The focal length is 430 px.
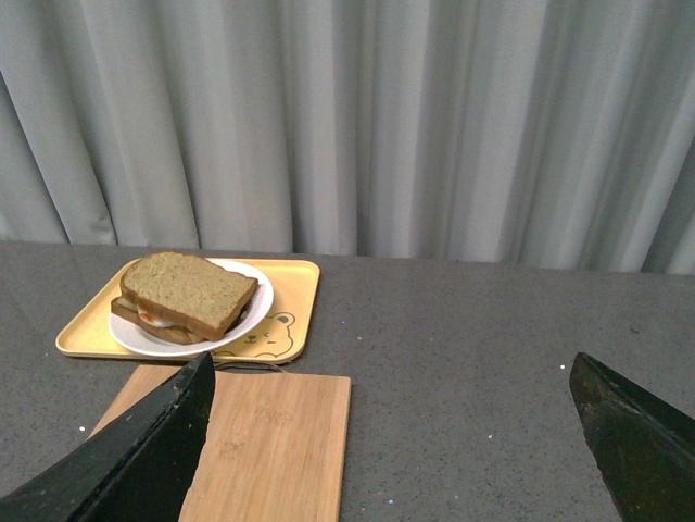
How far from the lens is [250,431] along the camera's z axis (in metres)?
0.404

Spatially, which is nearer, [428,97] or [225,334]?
[225,334]

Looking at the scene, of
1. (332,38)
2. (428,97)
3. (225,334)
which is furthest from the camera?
(428,97)

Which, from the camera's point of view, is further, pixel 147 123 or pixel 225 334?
pixel 147 123

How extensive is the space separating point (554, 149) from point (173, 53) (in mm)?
570

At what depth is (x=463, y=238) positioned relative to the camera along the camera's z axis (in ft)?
2.380

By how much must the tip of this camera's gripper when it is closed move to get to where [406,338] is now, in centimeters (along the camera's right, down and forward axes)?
(6.5, 6.8, 44.1)

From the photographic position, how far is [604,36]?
0.556 metres

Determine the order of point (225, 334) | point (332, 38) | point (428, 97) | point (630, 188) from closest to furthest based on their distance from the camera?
point (225, 334), point (332, 38), point (428, 97), point (630, 188)

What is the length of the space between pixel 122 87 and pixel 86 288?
11.74 inches

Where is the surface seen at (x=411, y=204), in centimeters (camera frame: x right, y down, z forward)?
(9.9, -9.7, 68.3)

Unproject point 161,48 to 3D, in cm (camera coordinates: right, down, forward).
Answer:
(-25.6, -29.9, 58.8)

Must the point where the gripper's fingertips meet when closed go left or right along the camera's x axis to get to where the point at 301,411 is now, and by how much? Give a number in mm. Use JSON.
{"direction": "left", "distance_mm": 54}

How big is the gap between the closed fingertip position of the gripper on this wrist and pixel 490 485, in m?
0.340

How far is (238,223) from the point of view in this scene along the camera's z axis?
71.5cm

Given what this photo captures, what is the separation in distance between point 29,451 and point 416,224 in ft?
1.851

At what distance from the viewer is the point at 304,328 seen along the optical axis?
55.1 centimetres

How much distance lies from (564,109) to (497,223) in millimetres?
187

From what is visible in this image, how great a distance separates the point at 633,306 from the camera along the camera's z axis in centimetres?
60.5

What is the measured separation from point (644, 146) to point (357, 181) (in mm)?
428

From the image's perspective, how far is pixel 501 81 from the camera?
591 millimetres

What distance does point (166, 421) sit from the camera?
0.252ft

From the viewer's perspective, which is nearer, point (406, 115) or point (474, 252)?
point (406, 115)

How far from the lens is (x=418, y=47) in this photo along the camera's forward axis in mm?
570

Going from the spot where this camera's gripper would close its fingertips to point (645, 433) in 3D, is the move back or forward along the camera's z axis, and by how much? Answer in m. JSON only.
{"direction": "back", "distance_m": 0.024}

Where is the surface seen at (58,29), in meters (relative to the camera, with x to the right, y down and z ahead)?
(-0.400, -0.326, 0.591)

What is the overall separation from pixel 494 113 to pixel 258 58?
337 millimetres
